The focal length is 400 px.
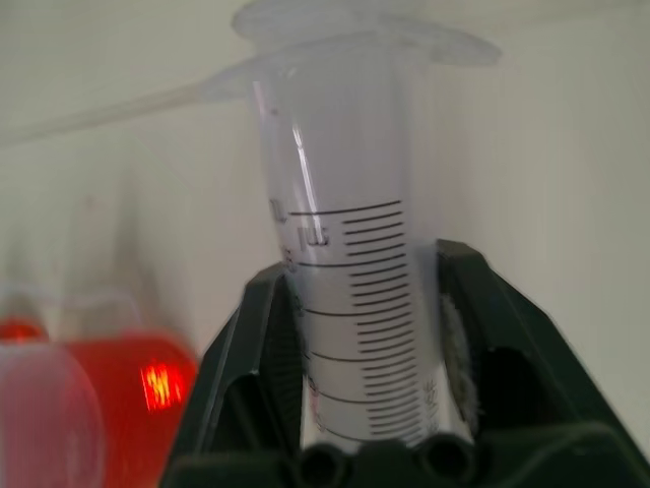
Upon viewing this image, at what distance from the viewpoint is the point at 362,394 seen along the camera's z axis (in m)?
0.083

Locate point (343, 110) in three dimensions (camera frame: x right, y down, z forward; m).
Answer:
(0.004, -0.024, 0.073)

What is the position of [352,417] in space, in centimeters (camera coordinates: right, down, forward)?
(0.7, 3.7, 8.5)

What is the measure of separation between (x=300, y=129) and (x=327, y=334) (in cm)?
4.1

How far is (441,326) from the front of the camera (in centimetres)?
8.4

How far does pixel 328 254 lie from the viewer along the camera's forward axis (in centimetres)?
7.6

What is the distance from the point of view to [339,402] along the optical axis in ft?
0.278

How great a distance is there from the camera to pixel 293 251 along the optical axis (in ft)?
0.263

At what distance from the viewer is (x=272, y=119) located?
77 mm

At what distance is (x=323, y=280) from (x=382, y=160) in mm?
25

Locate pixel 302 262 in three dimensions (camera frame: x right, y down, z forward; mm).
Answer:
(-3, 4, 79)

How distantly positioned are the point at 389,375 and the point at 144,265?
5.58 inches

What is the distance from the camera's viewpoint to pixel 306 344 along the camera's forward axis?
0.084 meters

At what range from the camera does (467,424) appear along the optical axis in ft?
0.228

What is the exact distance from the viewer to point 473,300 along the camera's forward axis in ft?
0.220

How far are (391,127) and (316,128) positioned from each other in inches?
0.54

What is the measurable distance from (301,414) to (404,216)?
0.042m
